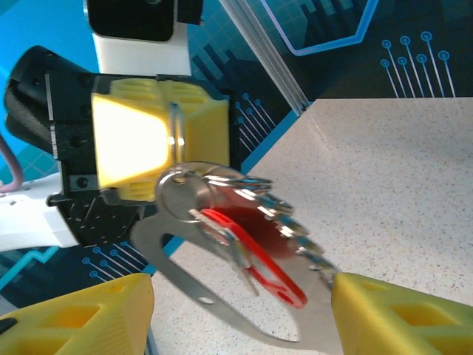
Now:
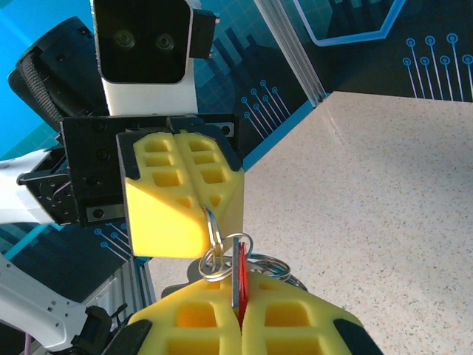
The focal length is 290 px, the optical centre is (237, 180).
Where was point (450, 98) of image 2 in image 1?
[431, 95]
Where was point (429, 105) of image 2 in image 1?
[411, 104]
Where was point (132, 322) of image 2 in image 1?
on the gripper
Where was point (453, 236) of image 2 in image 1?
[453, 231]
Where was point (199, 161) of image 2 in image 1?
moved
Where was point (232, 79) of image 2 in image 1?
hidden
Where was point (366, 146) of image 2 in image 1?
[354, 149]
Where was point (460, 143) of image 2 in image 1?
[447, 138]
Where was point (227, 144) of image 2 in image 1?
moved
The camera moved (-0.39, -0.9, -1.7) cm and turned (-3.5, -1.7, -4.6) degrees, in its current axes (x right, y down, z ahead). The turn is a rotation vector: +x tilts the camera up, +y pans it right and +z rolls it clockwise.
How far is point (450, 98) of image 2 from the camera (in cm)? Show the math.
Match in image 1: (431, 95)
Lens distortion: small
Corrected for the turn = (431, 95) rotated by (3.5, 1.7, 4.6) degrees = (455, 90)
Disparity in y = 90 − 98 = -8 px, too small to triangulate
Estimated depth ≈ 53.9 cm
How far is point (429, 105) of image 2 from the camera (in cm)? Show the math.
Match in image 1: (411, 104)
Lens distortion: small
Corrected for the turn = (411, 104) rotated by (3.5, 1.7, 4.6) degrees = (433, 98)
Disparity in y = 98 − 105 = -7 px, too small to triangulate
Estimated depth ≈ 56.7 cm
